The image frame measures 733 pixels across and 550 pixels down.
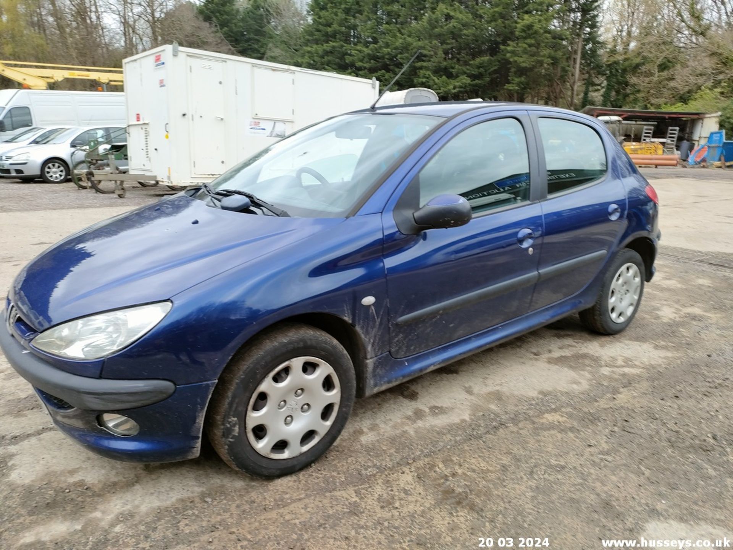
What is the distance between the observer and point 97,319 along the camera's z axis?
2008 mm

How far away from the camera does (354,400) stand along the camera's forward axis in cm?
261

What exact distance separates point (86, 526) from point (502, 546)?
1.55m

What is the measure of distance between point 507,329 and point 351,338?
1.15 metres

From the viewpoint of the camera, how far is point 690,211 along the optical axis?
11.1 metres

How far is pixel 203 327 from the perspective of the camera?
2.02 m

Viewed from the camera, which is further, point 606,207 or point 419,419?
point 606,207

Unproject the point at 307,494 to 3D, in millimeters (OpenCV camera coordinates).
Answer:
(-245, 908, 2268)

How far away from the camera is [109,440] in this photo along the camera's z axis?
2070mm

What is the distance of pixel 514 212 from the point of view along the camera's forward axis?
3.11m

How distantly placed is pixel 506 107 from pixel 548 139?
362mm

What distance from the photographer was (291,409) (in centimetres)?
230

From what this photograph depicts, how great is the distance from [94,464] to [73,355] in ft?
2.31

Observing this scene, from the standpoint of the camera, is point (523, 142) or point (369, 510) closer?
point (369, 510)

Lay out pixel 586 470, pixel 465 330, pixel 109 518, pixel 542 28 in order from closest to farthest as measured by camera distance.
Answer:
pixel 109 518 < pixel 586 470 < pixel 465 330 < pixel 542 28

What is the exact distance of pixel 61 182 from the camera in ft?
45.3

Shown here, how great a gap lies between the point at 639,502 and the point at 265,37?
143ft

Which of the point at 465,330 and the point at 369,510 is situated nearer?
the point at 369,510

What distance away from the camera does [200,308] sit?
6.65ft

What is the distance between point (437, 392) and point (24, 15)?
36.1 metres

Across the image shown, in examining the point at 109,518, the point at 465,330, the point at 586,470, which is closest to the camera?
the point at 109,518

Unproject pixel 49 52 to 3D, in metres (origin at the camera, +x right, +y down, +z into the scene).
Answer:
(-17.26, -12.11, 29.84)

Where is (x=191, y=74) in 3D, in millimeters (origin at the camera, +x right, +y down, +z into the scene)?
(-3189, -3648, 10000)
